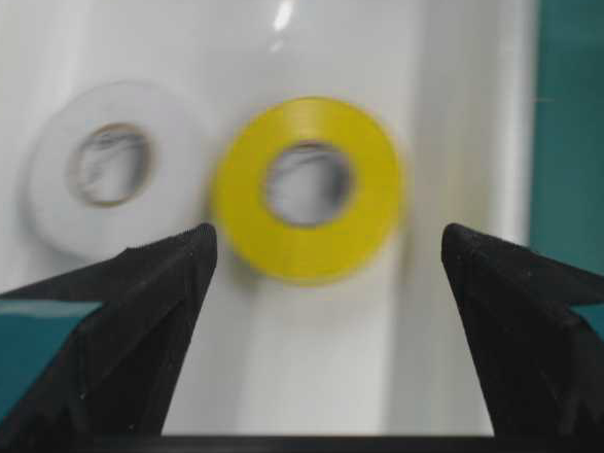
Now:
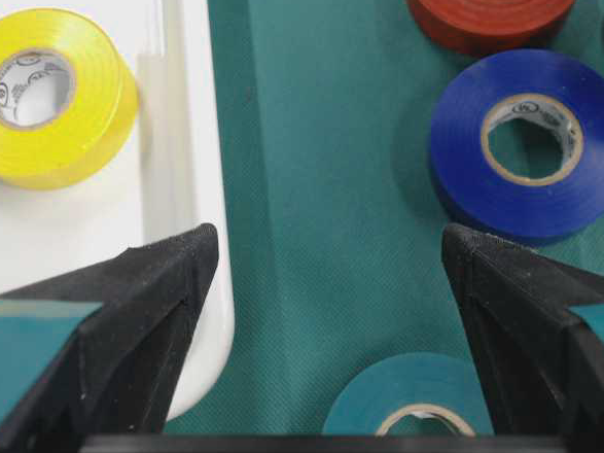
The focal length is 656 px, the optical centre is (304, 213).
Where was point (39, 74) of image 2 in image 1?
[308, 161]
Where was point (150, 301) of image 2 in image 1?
on the gripper
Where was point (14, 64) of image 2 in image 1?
[292, 151]
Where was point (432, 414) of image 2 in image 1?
out of view
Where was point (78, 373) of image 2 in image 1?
on the gripper
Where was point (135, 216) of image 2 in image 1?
[388, 336]
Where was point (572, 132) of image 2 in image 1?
out of view
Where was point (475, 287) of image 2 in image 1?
on the gripper
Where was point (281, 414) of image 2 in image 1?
out of view
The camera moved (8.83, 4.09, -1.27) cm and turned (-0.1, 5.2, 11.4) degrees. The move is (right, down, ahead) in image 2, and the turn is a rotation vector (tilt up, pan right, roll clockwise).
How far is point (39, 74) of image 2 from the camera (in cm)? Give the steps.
In image 1: (308, 161)
Lens distortion: small
Corrected for the turn = (308, 161) rotated by (0.1, -5.2, -11.4) degrees = (238, 166)
Shift in x = 238 − 39 = 199 px
Pixels from centre = 238 − 304 = -66 px
Depth = (focal length × move right − pixels from centre × move ahead) ÷ shift = (656 × 8.83 − (-66) × (-1.27)) ÷ 199 = (5792.48 − 83.82) ÷ 199 = 5708.66 ÷ 199 = 28.7 cm
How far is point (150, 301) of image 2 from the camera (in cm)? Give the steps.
In image 1: it moves with the camera, so can't triangulate
Depth by eye ≈ 12.1 cm
